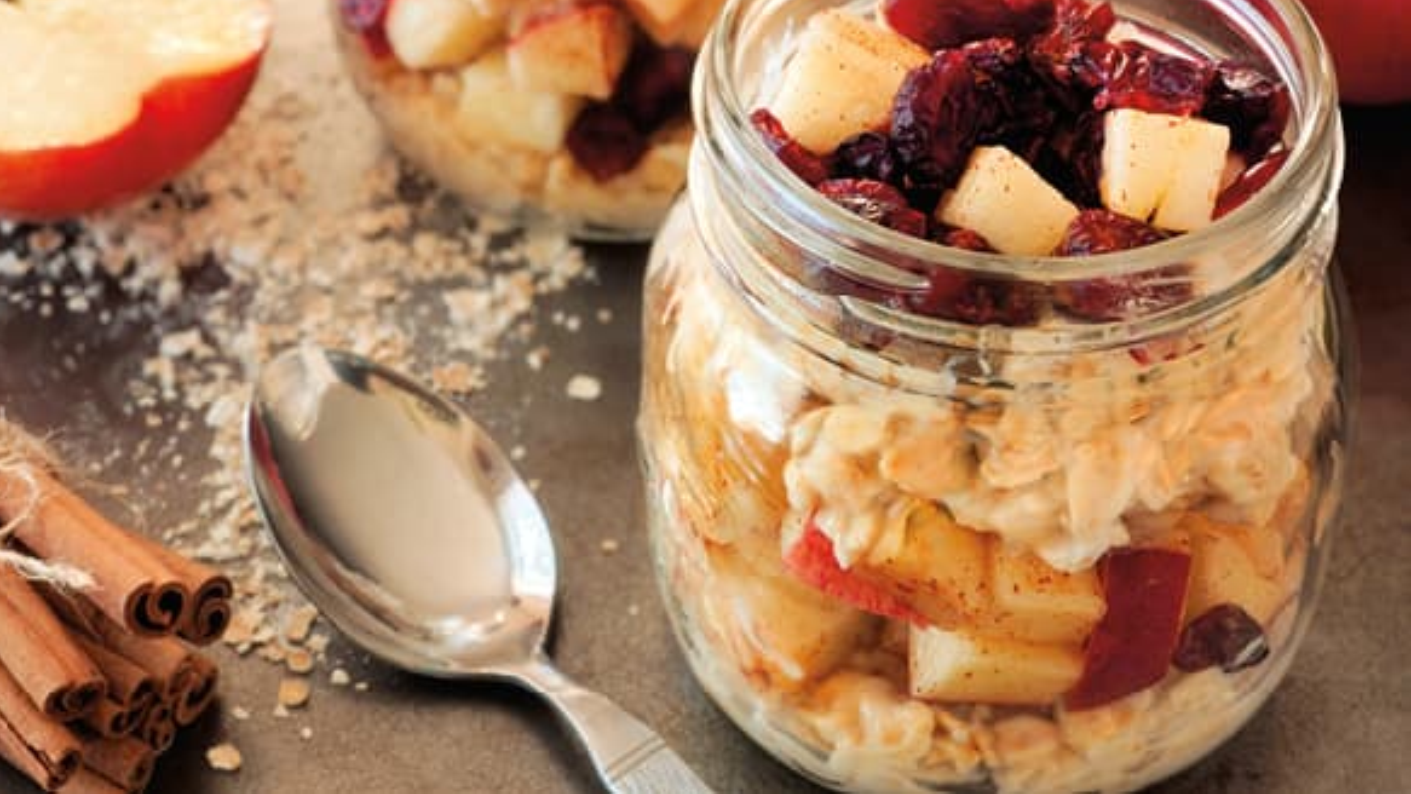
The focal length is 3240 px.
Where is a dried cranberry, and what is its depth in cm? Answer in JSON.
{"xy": [959, 15], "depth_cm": 37.1}
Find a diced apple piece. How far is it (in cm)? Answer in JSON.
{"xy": [906, 570], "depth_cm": 34.6}
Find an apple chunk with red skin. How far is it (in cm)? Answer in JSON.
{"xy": [1133, 625], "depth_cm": 34.8}
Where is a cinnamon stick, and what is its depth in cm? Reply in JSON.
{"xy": [47, 509], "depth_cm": 39.6}
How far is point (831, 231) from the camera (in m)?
0.33
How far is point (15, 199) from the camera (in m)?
0.45
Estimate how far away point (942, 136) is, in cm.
34.8
